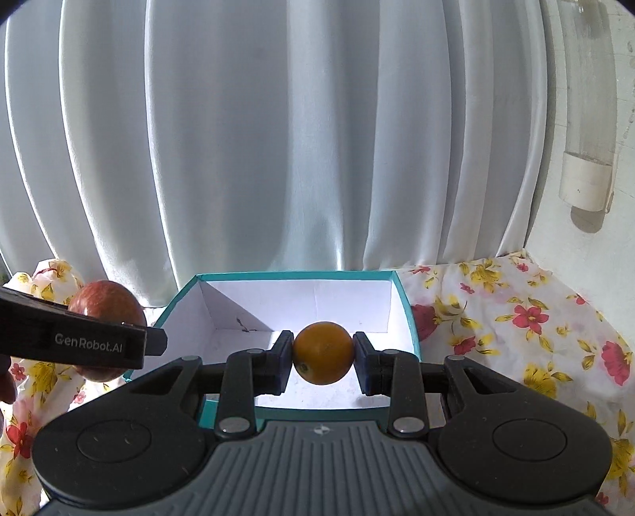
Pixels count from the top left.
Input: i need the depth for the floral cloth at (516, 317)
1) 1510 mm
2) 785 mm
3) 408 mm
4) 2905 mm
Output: 3)
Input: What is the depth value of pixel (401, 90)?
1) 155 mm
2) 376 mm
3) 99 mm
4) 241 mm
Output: 2)
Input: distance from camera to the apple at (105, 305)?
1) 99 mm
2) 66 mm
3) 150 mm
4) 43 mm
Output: 3)
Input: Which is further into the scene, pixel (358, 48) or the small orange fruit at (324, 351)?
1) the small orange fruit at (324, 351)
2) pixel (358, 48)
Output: 2)
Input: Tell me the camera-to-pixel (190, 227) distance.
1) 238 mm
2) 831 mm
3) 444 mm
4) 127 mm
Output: 3)
